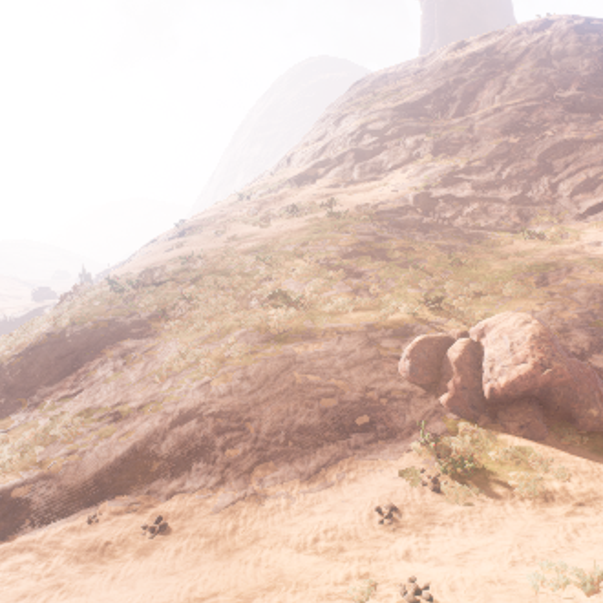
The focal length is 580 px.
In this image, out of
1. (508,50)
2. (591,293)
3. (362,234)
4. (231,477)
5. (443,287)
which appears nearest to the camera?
(231,477)

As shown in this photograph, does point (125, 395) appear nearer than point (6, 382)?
Yes

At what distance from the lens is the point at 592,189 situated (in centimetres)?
3211

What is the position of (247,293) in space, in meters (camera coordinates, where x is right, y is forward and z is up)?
(-2.14, 22.46, 0.37)

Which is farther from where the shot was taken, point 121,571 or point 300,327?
point 300,327

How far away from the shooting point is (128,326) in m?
22.0

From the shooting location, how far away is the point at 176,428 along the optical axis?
16691 mm

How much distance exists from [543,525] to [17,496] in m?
13.1

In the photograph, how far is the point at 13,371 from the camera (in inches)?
818

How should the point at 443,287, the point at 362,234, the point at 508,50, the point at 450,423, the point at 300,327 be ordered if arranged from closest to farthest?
the point at 450,423 → the point at 300,327 → the point at 443,287 → the point at 362,234 → the point at 508,50

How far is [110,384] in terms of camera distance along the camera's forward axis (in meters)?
19.3

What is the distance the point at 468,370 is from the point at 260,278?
33.9 ft

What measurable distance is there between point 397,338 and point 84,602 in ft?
38.5

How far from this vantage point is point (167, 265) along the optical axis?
27.8 metres

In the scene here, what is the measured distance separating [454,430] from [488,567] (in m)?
4.84

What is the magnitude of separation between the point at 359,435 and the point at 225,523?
4.27 meters

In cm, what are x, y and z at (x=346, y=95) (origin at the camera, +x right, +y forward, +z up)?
(469, 6222, 2230)

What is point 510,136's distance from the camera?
38.6m

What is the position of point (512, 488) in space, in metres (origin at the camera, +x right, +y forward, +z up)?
(4.78, 14.12, -4.24)

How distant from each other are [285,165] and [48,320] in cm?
3040

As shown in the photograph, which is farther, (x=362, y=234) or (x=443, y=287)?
(x=362, y=234)

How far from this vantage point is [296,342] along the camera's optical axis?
764 inches

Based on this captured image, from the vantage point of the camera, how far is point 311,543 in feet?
42.9
